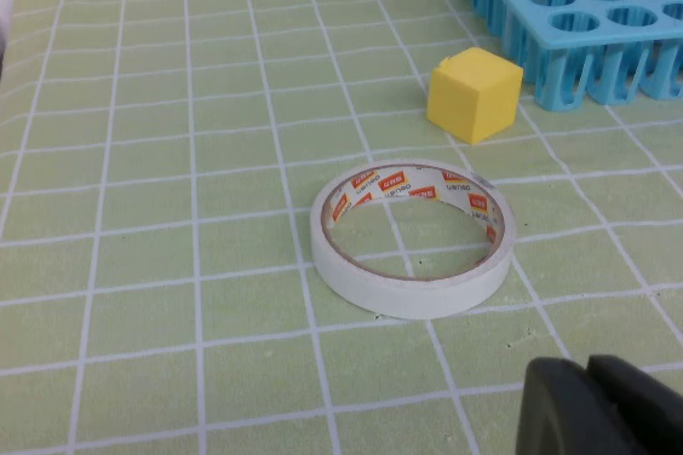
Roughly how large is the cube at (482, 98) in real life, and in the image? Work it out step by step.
Physical size ≈ 5.8 cm
Opposite edges: (431, 73), (515, 115)
Size in the image = √((515 - 431)² + (115 - 73)²) = 94 px
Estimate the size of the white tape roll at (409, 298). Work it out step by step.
Physical size ≈ 9.5 cm
Opposite edges: (311, 239), (514, 239)
Size in the image = 514 - 311 = 203 px
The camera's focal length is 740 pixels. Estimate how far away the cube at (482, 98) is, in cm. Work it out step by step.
Distance from the camera = focal length · physical size / size in the image = 740 · 5.8 / 94 = 45.7 cm
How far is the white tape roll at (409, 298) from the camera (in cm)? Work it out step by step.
Distance from the camera = focal length · physical size / size in the image = 740 · 9.5 / 203 = 34.6 cm
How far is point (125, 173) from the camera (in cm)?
43.3
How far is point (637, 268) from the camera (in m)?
0.355
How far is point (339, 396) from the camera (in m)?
0.303
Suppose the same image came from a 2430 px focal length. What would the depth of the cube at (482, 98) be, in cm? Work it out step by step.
Distance from the camera = focal length · physical size / size in the image = 2430 · 5.8 / 94 = 149.9 cm
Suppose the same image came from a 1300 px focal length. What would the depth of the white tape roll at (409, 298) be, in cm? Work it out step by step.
Distance from the camera = focal length · physical size / size in the image = 1300 · 9.5 / 203 = 60.8 cm
